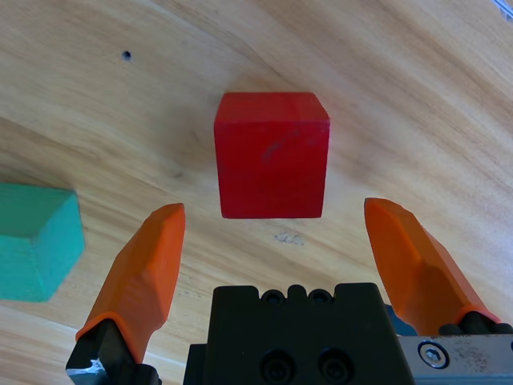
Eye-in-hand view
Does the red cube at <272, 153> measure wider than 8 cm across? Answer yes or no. no
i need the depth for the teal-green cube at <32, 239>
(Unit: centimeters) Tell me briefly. Measured from the camera, the teal-green cube at <32, 239> is 13.4 cm away.
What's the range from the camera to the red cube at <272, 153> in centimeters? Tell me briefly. The red cube at <272, 153> is at a depth of 11.1 cm.
